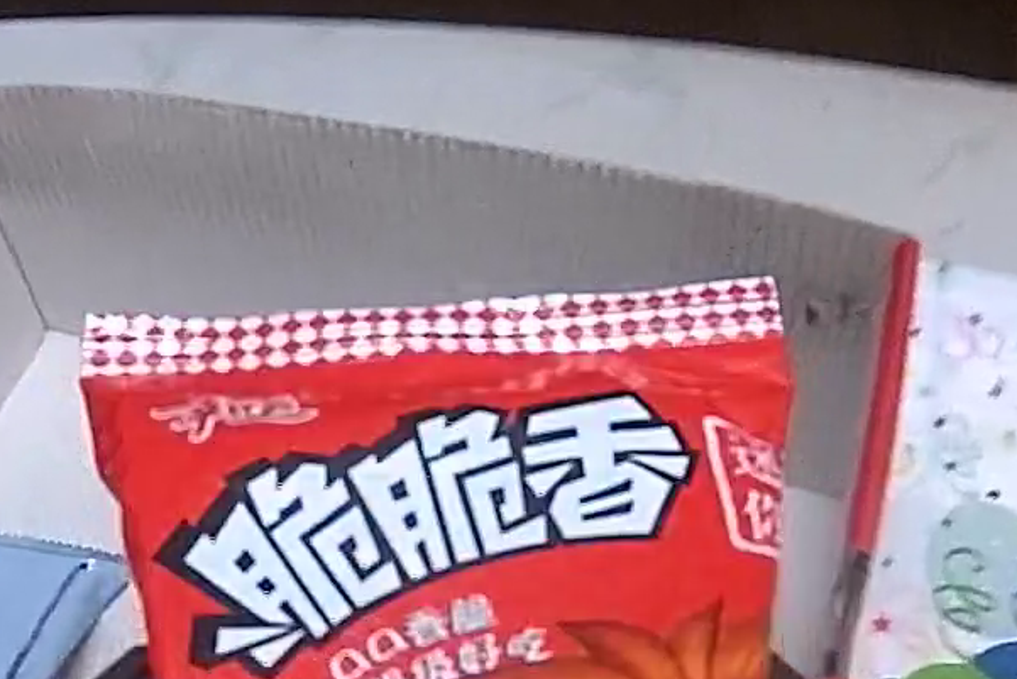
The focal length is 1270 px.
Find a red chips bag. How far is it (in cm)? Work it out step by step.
Location: (452, 566)
Edges: (154, 677), (767, 642)
Size in the image = sqrt((767 - 154)**2 + (677 - 642)**2) = 614 px
Actual size ~ 6.3 cm
Distance = focal length * actual size / size in the image = 1270 * 6.3 / 614 = 13.0 cm
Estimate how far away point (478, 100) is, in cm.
48.7
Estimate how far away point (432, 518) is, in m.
0.136
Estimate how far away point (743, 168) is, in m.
0.449
